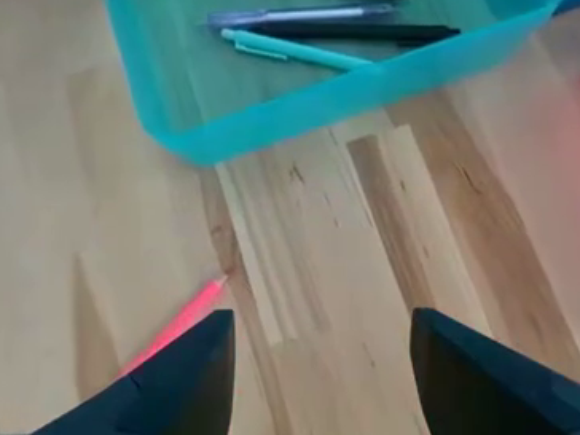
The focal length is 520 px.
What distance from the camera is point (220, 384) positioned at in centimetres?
8.7

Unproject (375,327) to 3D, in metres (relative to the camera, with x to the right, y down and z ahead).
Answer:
(0.052, 0.068, 0.316)

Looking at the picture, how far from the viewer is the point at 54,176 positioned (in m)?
0.356

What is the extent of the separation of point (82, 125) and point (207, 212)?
0.114 metres

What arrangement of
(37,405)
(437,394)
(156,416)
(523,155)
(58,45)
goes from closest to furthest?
(156,416) < (437,394) < (37,405) < (523,155) < (58,45)

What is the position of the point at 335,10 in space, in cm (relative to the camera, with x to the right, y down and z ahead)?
(3.2, -14.5, 37.0)

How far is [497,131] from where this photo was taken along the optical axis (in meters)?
0.347

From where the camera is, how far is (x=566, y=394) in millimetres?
68

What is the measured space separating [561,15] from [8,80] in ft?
1.307

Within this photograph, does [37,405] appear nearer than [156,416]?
No

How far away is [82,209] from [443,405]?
1.019 ft

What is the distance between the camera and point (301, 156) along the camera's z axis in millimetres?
350

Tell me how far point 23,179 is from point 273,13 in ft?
0.691

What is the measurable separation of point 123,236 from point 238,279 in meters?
0.083

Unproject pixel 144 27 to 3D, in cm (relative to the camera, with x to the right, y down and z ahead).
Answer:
(-10.8, -13.9, 38.4)

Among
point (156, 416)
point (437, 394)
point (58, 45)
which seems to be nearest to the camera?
point (156, 416)

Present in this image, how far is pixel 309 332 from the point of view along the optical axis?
1.041 ft

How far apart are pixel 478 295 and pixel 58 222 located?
0.278 m

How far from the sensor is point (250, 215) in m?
0.340

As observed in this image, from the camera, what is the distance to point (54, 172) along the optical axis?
1.168ft

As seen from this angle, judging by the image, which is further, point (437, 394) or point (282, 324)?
point (282, 324)

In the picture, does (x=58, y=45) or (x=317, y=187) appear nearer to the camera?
(x=317, y=187)

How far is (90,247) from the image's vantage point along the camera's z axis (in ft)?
1.114
